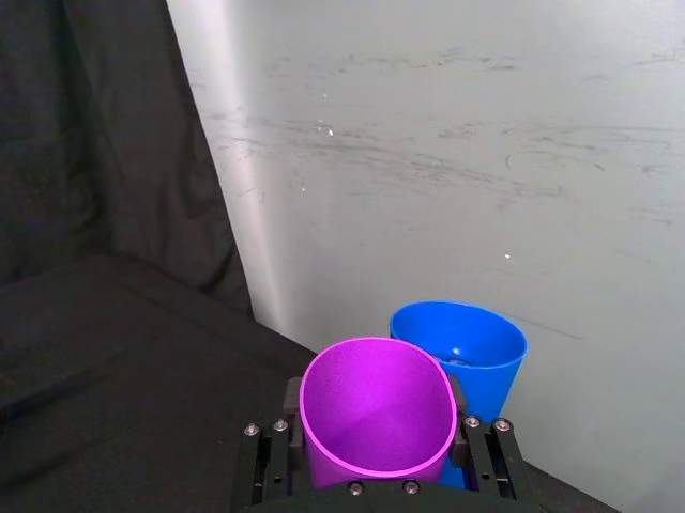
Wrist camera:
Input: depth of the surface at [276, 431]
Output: 14.0cm
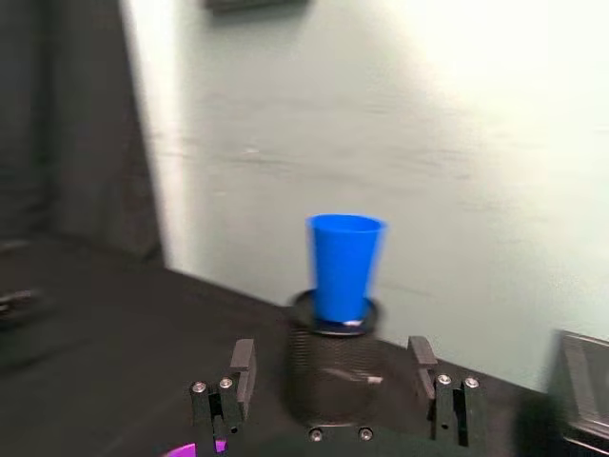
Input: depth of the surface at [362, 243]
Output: 28.6cm
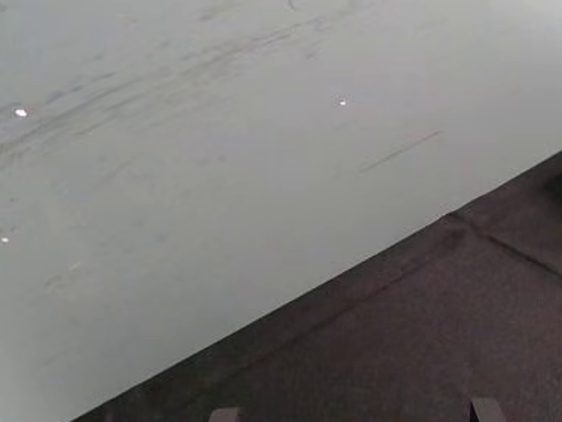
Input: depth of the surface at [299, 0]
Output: 64.1cm
